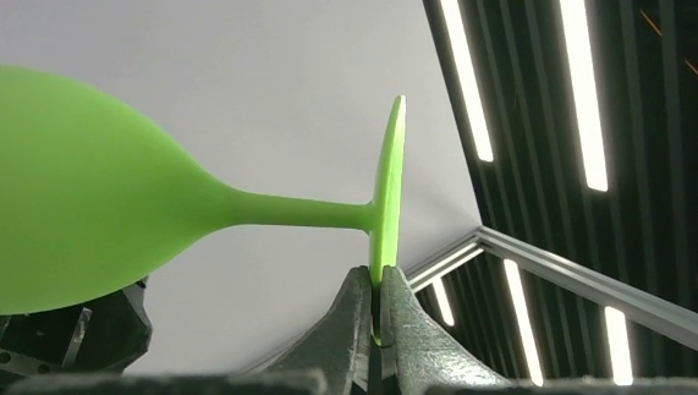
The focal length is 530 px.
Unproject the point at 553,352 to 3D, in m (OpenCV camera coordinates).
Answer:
(1.214, 0.924, 3.029)

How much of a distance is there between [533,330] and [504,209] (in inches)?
34.71

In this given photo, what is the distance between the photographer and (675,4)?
1499 millimetres

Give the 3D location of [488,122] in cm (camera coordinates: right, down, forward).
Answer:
(67.6, -35.9, 252.4)

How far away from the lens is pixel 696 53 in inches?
59.82

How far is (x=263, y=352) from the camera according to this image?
85.1 centimetres

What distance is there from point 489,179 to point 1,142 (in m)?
2.715

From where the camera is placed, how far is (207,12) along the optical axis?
0.696 meters

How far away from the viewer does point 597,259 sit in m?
2.270

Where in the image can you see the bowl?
(7, 212)

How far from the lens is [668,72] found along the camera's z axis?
159.4cm

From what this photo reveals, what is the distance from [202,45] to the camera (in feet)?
2.306

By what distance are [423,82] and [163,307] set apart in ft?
1.708

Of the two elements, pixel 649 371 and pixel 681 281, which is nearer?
pixel 681 281

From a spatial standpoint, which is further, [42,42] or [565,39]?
[565,39]

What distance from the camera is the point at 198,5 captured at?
690 millimetres

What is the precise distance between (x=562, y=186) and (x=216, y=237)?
1.869 metres

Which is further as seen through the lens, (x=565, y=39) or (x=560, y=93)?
(x=560, y=93)
